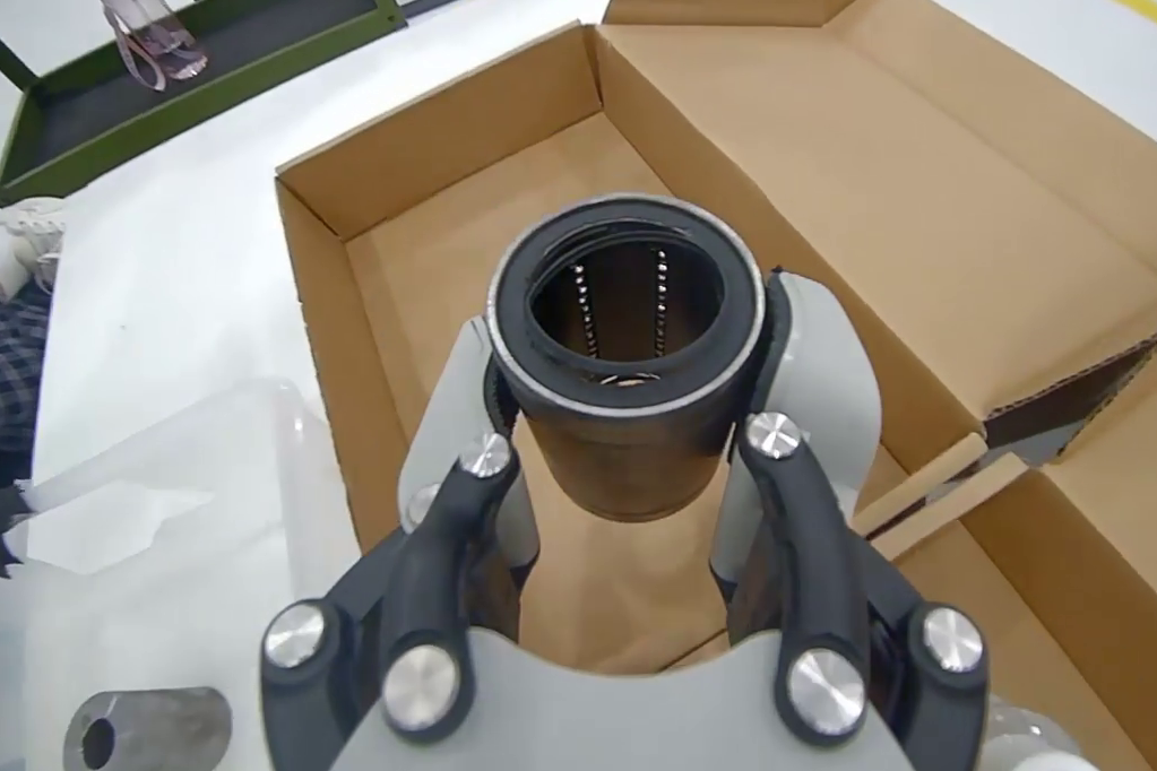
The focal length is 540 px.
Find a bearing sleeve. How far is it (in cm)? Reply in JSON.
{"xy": [622, 419], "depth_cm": 9.4}
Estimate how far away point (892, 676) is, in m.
0.068
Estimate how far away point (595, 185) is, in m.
0.353
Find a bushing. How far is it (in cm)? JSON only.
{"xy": [149, 742], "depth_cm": 19.1}
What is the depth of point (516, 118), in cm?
36.1
